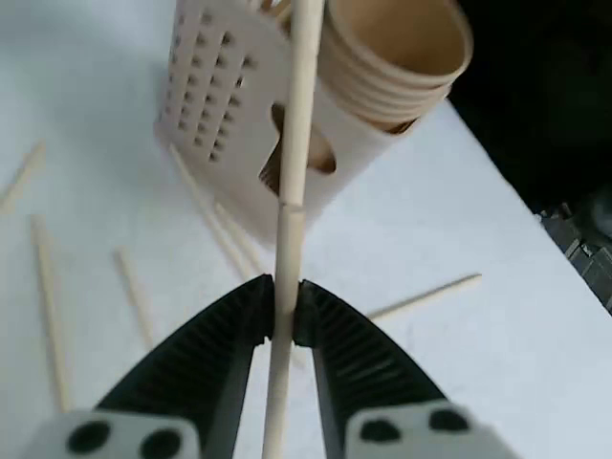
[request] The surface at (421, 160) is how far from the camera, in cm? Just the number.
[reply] 43.3
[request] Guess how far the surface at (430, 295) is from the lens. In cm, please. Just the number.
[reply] 37.2
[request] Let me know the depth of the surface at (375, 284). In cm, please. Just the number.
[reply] 35.6
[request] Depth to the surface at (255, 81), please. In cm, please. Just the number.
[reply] 22.9
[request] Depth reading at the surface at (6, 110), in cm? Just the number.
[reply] 29.5
